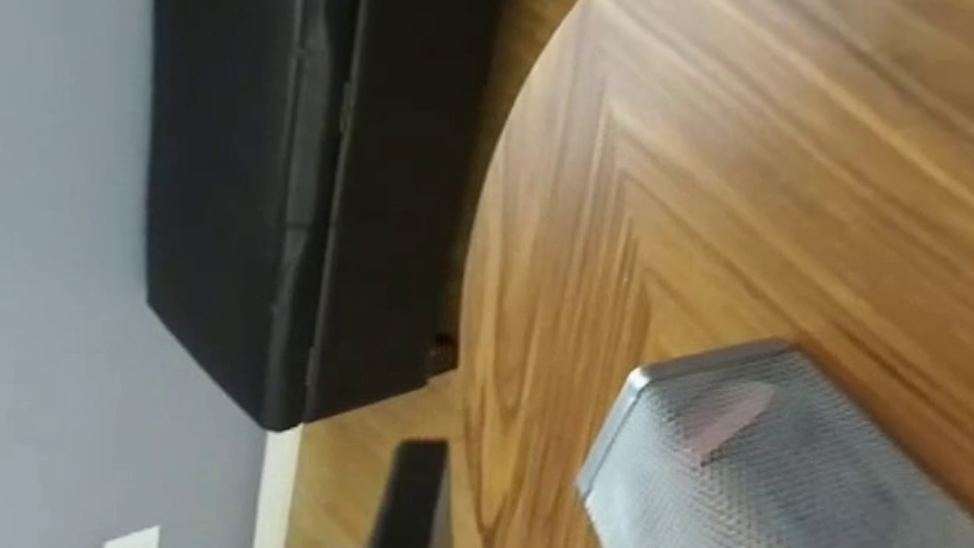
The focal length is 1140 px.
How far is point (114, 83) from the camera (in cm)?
201.8
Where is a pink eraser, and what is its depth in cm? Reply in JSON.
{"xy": [725, 419], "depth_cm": 37.2}
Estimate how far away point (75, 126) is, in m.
2.020
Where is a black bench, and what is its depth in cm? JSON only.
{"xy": [318, 97], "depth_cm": 171.8}
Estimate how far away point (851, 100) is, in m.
0.372
